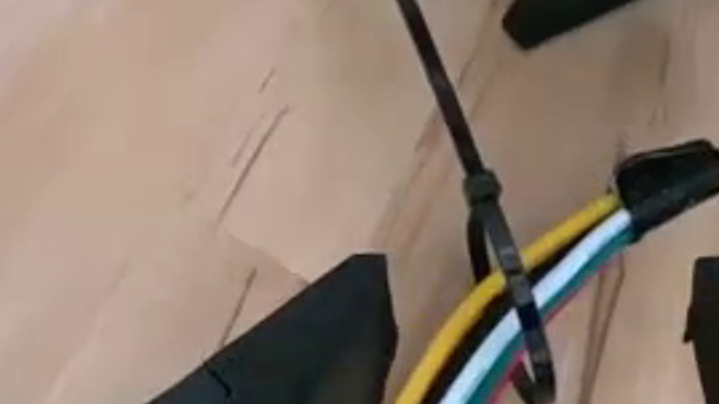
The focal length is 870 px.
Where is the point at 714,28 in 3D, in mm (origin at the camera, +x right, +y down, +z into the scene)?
(133, -65, 307)

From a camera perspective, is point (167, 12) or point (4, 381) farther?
point (167, 12)

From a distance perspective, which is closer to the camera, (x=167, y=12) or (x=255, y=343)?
(x=255, y=343)

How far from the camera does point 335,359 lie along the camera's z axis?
79 millimetres

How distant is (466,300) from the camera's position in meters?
0.209

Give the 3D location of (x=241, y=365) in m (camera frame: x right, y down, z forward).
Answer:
(-0.010, 0.014, 0.077)

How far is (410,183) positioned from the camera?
23.0 centimetres

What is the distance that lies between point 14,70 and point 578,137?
15.5 cm

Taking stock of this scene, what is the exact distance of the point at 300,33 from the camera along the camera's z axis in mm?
235

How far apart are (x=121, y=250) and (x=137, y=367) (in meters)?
0.026

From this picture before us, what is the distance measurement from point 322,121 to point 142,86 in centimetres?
4.5

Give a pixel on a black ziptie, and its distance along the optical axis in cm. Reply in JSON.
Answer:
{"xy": [522, 309], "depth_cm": 20.6}

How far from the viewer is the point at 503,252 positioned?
0.211 m

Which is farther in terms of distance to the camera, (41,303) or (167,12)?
(167,12)

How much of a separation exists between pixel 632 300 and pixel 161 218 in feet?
0.432

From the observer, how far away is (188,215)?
0.671 feet

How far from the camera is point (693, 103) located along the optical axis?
28.6 cm

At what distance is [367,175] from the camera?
0.744 feet

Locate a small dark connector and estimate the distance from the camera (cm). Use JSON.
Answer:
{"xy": [677, 177], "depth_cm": 23.3}
